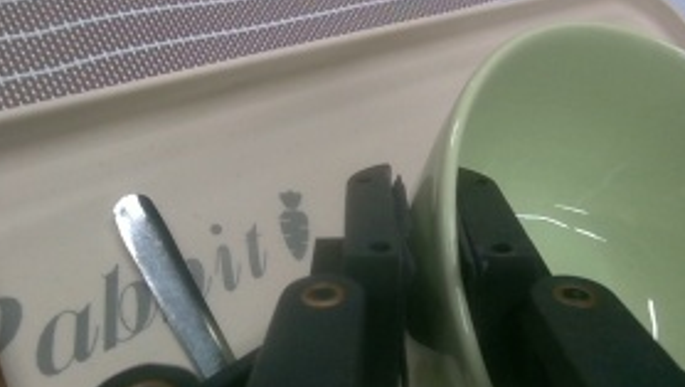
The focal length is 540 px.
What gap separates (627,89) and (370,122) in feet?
0.253

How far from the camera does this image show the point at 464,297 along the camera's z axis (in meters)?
0.078

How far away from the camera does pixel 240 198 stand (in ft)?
0.486

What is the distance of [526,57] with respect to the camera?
12.6cm

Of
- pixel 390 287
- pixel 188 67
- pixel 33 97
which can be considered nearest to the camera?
pixel 390 287

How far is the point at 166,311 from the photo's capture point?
129 mm

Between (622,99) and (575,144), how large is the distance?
0.070ft

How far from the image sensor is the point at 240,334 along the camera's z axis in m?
0.133

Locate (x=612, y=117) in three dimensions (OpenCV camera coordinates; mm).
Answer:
(77, -22, 147)

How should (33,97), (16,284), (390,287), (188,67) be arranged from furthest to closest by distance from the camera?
(188,67) > (33,97) > (16,284) > (390,287)

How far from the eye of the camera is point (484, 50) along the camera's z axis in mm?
217

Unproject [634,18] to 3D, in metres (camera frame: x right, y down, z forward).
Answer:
(0.157, -0.094, 0.277)

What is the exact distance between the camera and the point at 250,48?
17.6cm

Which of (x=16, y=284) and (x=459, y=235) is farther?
(x=16, y=284)

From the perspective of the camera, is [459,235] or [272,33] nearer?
[459,235]

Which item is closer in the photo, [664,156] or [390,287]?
[390,287]

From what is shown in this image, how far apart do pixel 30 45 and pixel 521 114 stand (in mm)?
138

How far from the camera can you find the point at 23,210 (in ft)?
0.416

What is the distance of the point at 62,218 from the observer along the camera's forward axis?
0.129 meters

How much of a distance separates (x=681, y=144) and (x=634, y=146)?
12mm

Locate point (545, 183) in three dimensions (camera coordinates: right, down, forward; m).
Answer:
(0.065, -0.003, 0.168)

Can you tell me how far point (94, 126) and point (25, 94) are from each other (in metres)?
0.021

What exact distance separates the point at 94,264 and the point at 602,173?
0.144 meters
